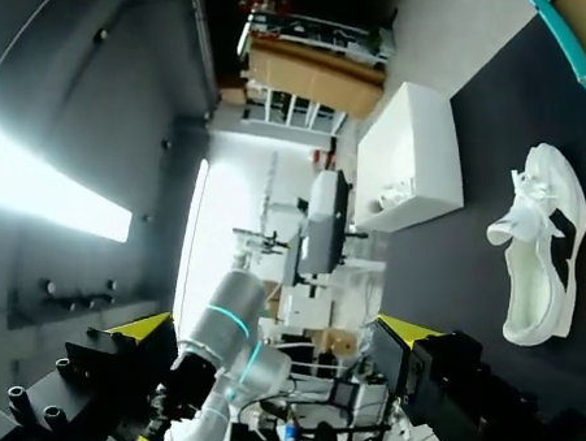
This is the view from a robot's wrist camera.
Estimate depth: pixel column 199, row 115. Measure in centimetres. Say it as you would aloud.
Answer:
five hundred ten centimetres
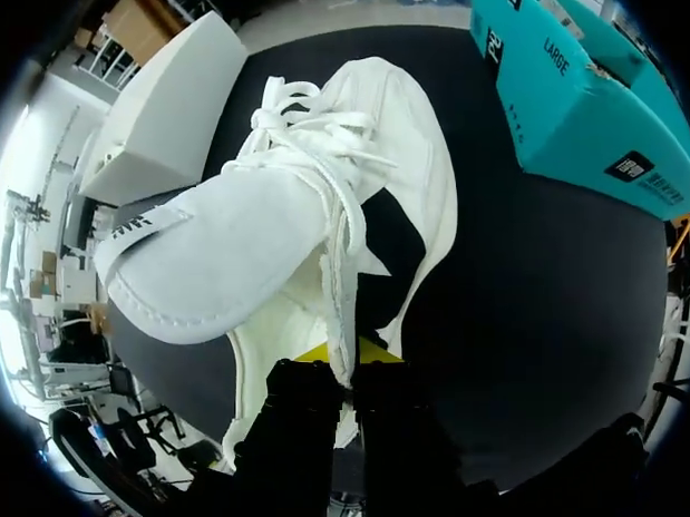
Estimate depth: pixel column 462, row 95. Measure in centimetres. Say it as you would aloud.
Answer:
twenty-one centimetres
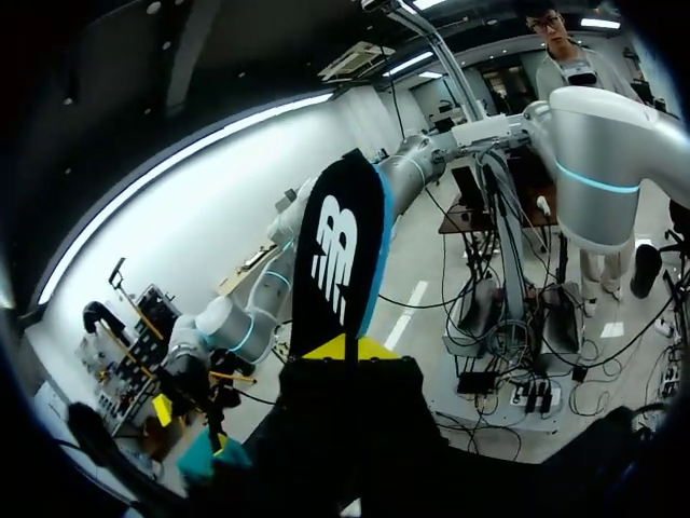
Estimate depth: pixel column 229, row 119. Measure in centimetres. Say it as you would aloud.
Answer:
two hundred thirty-eight centimetres
